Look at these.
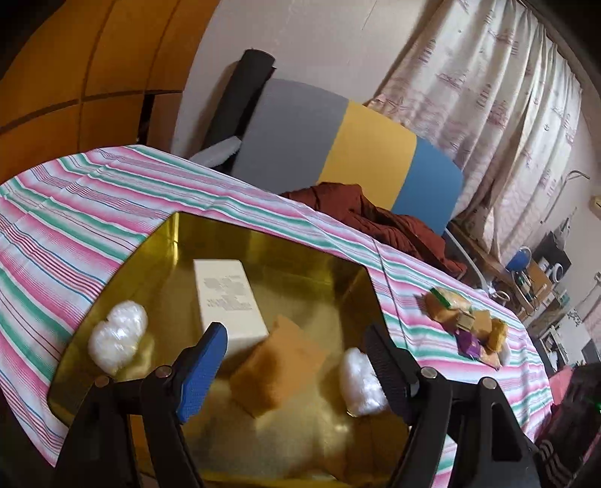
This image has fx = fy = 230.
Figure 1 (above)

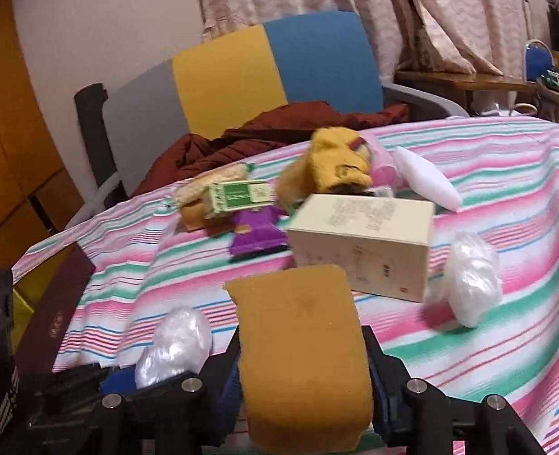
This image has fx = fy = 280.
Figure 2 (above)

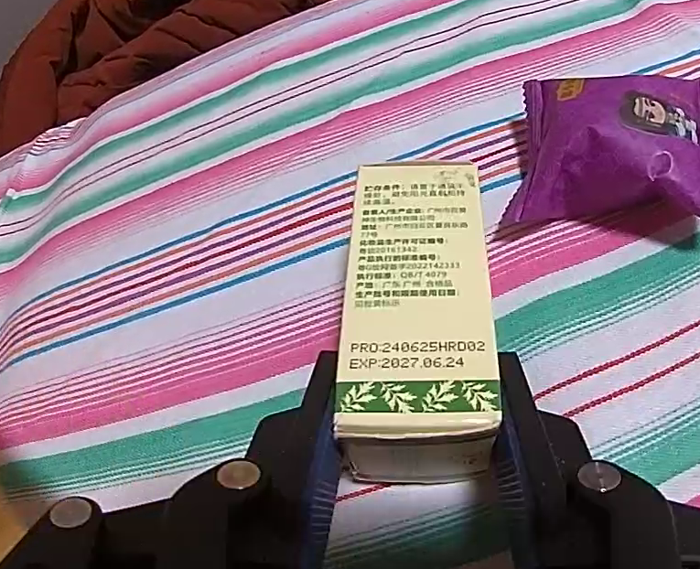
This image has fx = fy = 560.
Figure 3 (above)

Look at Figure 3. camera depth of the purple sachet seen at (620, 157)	12.9 cm.
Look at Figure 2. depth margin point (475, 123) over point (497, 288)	30.2 cm.
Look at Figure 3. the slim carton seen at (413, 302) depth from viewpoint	11.0 cm.
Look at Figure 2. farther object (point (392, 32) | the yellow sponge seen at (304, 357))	Point (392, 32).
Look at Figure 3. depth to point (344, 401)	10.2 cm.
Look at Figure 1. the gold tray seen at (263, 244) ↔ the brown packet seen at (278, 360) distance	17.2 cm.
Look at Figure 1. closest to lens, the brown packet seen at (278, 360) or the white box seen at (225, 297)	The brown packet.
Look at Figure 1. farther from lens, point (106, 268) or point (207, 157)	Point (207, 157).
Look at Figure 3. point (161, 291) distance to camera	18.8 cm.
